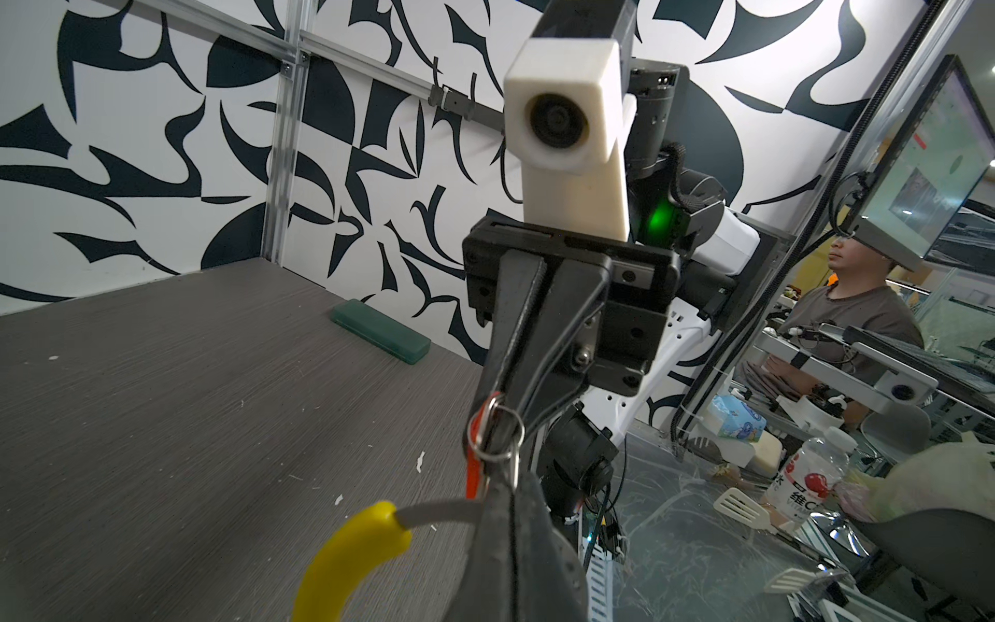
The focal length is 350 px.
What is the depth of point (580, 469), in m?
0.437
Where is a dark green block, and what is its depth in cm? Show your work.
Pixel: (354, 316)
Edge pixels: (337, 306), (424, 354)
Size in the image = sqrt((424 - 337)**2 + (354 - 306)**2) = 99 px
True size ~ 20.0 cm
Distance from the camera = focal length * true size / size in the image = 350 * 20.0 / 99 = 70.7 cm
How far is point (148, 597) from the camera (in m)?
0.283
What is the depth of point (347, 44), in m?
0.698
